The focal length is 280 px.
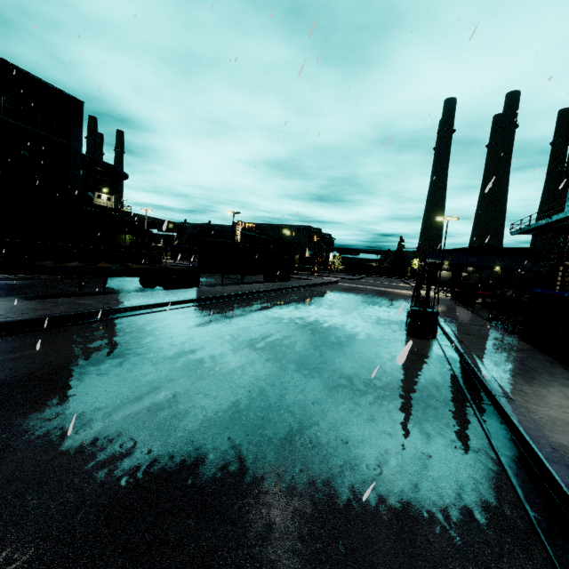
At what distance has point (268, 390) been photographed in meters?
5.61

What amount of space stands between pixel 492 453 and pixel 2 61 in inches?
1367

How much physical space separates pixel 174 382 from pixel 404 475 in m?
4.18

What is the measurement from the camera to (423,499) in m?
3.28

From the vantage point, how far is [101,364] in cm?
608

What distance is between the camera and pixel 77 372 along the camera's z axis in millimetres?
5598

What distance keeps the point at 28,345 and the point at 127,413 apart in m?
4.36

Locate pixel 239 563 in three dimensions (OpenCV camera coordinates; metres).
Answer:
(-0.38, 2.35, 2.40)

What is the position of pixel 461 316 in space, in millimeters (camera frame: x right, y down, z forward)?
(10793, 1975, 17312)

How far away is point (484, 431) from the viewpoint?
190 inches

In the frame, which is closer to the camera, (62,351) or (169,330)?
(62,351)

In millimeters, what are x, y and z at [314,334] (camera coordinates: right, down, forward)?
(1092, 1841, 10430)

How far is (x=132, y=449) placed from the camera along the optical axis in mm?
3617

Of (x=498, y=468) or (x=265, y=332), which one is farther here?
(x=265, y=332)

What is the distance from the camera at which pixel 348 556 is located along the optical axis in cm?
254

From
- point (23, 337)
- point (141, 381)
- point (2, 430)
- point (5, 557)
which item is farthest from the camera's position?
point (23, 337)

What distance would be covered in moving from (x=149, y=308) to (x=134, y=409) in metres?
7.86

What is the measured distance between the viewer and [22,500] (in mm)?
2775

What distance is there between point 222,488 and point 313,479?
3.50 feet

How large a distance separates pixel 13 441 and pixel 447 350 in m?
10.9

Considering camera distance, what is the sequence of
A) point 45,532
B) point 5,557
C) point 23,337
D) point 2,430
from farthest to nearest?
1. point 23,337
2. point 2,430
3. point 45,532
4. point 5,557

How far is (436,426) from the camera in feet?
16.1

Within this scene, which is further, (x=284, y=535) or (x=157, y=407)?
(x=157, y=407)
